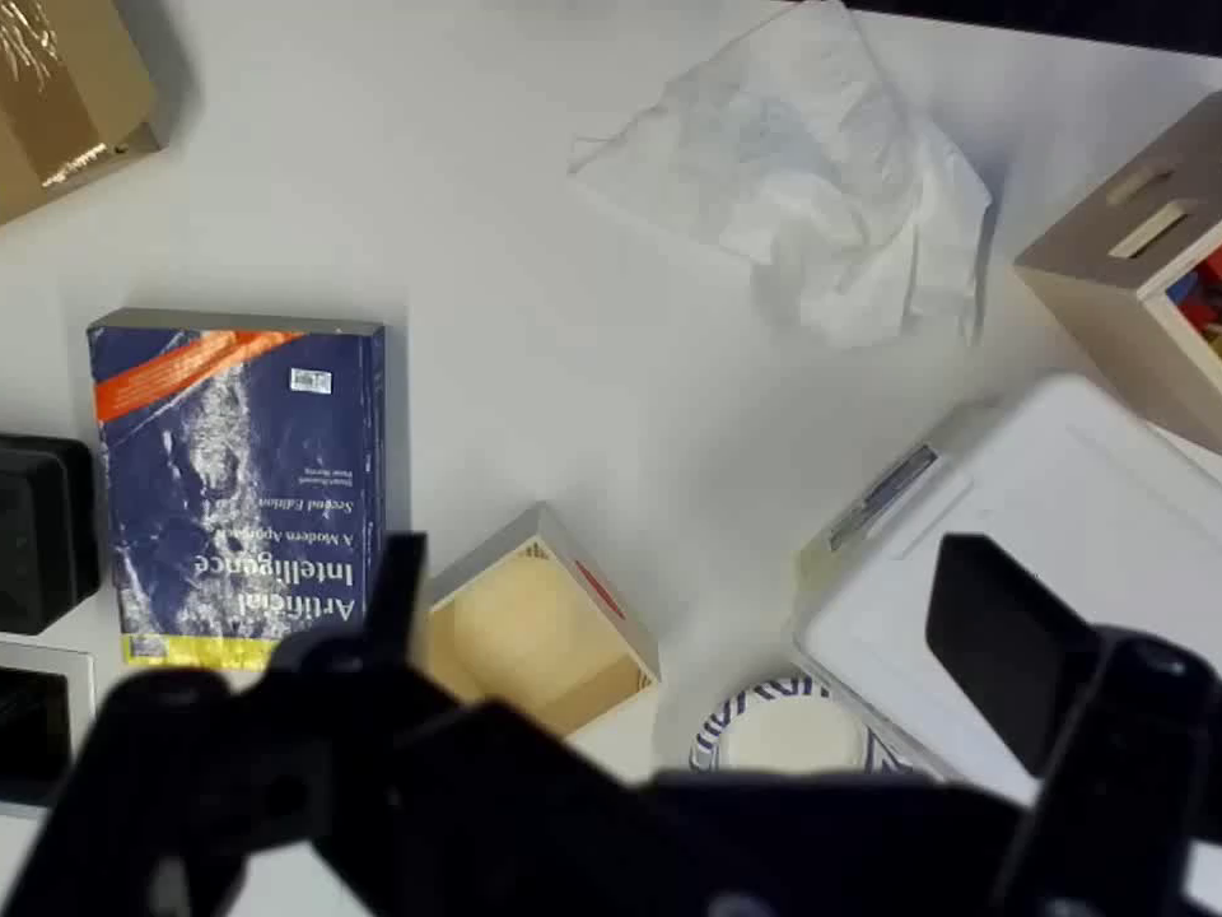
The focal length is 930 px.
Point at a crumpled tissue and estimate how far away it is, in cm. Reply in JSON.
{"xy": [801, 164], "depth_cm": 55.5}
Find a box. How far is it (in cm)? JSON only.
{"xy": [530, 631], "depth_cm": 68.6}
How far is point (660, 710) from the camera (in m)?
0.698
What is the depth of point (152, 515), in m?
0.615
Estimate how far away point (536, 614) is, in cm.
68.1
